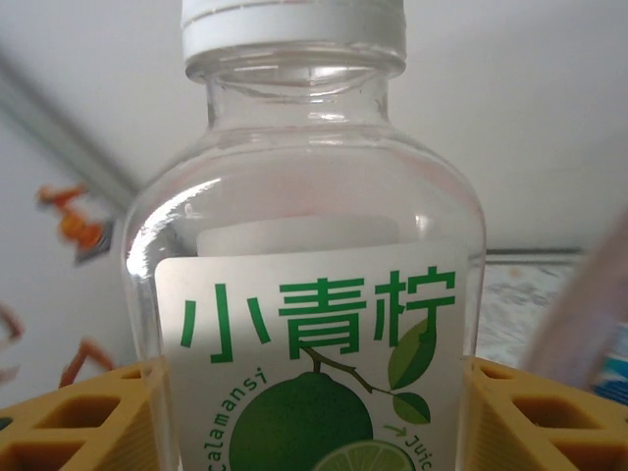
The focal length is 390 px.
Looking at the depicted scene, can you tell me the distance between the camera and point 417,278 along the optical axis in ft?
0.220

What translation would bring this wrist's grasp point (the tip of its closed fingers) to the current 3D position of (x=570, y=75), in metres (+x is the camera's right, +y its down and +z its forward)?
(0.261, -0.198, 0.299)

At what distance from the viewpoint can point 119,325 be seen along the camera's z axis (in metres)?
0.884

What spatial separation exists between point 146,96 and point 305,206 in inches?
27.42

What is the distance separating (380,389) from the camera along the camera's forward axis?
67 millimetres

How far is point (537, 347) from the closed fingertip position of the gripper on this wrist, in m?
0.172

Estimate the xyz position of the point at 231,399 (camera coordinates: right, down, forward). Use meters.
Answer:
(-0.014, 0.028, 0.065)

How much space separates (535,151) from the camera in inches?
18.74

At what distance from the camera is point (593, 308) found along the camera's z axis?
23.9 cm

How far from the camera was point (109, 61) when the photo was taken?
0.619 meters

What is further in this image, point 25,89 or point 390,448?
point 25,89

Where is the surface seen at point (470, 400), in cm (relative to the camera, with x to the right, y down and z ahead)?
(2.9, 3.1, 7.2)

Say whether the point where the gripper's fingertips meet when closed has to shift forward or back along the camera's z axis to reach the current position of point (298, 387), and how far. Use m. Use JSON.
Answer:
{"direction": "back", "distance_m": 0.028}

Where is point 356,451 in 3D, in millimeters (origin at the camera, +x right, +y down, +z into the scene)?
(7, 39, 68)

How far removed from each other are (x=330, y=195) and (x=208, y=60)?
36mm

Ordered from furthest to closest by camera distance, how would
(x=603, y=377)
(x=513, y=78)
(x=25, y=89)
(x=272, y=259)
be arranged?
(x=25, y=89)
(x=513, y=78)
(x=603, y=377)
(x=272, y=259)

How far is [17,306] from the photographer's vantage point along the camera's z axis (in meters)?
0.723

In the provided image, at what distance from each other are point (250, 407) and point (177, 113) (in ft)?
2.233

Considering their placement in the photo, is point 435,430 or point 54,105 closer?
point 435,430

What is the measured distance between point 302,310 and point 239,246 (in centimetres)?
1.5

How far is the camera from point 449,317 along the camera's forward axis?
7.0 cm

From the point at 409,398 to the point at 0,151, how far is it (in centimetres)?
89.5

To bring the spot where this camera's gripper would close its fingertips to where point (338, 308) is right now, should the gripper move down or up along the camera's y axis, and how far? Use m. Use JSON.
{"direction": "up", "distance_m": 0.022}

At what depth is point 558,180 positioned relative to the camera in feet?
1.628

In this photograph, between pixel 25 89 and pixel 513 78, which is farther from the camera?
pixel 25 89

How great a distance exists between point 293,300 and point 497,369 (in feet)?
0.161

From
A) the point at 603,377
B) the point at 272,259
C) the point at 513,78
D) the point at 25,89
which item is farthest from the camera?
the point at 25,89
